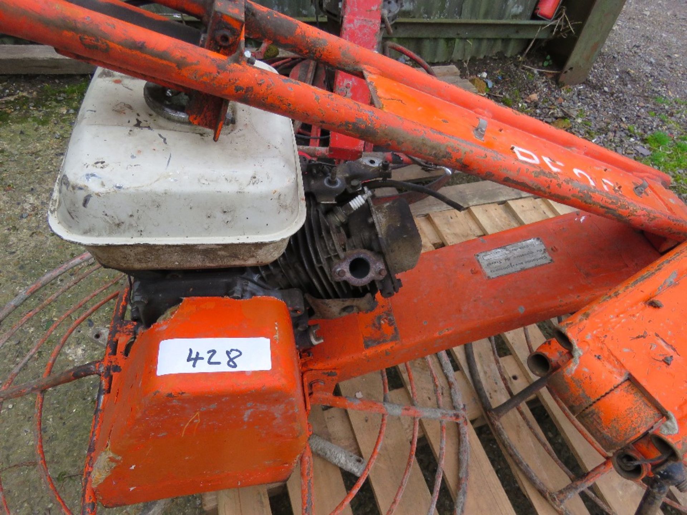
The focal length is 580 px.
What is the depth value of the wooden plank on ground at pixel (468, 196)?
Somewhere near 1.374 m.
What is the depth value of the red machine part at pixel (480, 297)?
Somewhere near 0.848 m.
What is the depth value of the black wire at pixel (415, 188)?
Somewhere near 0.822 m.
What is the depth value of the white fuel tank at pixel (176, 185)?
Somewhere near 0.581 m.
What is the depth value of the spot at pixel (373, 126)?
Somewhere near 0.600 m.
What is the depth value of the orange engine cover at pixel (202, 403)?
Somewhere near 0.598 m.
